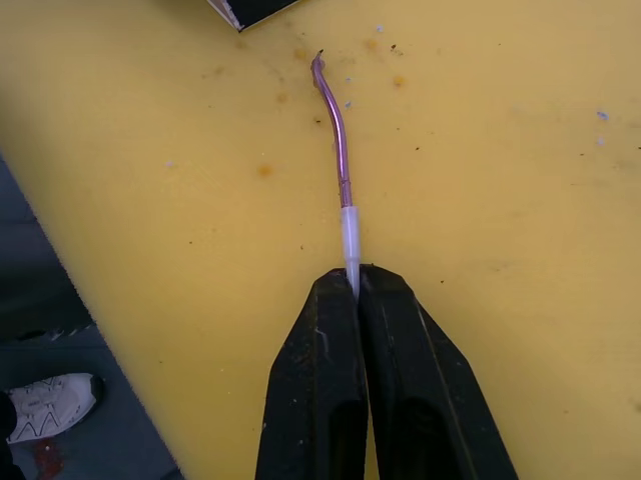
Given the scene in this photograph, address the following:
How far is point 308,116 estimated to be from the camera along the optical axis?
12.0 cm

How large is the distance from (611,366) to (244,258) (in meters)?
0.092

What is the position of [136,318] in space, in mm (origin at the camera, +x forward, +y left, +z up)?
(95, 45, -20)

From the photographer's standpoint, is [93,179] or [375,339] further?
[93,179]

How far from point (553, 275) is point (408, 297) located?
0.149 feet

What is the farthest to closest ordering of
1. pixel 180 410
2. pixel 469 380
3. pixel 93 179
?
pixel 93 179 > pixel 180 410 > pixel 469 380

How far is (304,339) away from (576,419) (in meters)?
0.065

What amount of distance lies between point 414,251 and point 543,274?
34 mm

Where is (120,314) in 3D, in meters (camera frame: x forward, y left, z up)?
(0.095, 0.049, -0.019)

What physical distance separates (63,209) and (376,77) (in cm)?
10.2

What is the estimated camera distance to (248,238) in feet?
0.343

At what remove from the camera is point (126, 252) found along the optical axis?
10.2 centimetres

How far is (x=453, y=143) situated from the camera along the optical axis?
0.116 meters

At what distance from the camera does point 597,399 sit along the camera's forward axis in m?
0.087

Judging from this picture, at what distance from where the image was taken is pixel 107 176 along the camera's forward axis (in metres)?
0.112

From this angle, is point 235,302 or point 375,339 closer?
point 375,339

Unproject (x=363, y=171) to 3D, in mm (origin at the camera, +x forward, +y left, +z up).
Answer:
(111, -12, 18)

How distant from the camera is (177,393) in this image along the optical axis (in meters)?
0.087

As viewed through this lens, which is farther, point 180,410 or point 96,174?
point 96,174

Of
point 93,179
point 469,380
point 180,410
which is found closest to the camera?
point 469,380

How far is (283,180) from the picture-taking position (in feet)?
0.364

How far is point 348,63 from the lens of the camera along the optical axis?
5.12 inches
